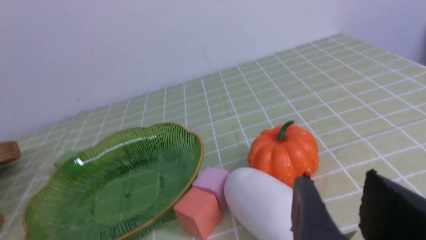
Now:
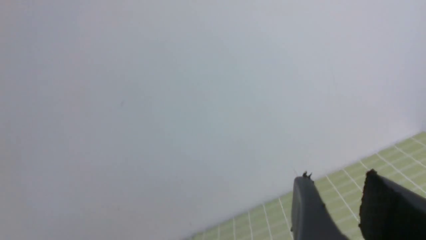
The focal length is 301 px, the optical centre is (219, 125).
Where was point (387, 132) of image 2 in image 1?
[307, 27]
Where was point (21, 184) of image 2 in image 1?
out of view
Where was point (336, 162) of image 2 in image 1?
[250, 51]
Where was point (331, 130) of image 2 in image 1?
[252, 9]
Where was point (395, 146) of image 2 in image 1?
[311, 44]
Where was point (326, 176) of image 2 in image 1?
[237, 64]
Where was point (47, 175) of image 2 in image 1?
out of view
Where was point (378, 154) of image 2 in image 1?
[293, 49]
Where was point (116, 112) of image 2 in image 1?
out of view
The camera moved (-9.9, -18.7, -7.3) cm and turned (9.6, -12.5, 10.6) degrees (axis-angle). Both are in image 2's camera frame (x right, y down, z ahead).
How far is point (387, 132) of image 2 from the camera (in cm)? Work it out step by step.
Match in image 1: (307, 27)
Lens distortion: small
Corrected for the turn = (307, 27) rotated by (-9.6, 12.5, -10.6) degrees = (362, 53)
Shift in y = 53 - 132 = -79 px
Pixels from centre = 53 - 125 = -72 px
Depth = (focal length · move down - pixels from centre · move ahead) / shift = (301 · (-18.7) - (-72) · (-7.3)) / (-79) = (-5628.7 - 525.6) / (-79) = -6154.3 / (-79) = 77.9 cm
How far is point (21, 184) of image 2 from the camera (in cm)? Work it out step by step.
Match in image 1: out of view, so can't triangulate
Depth by eye ≈ 77.8 cm
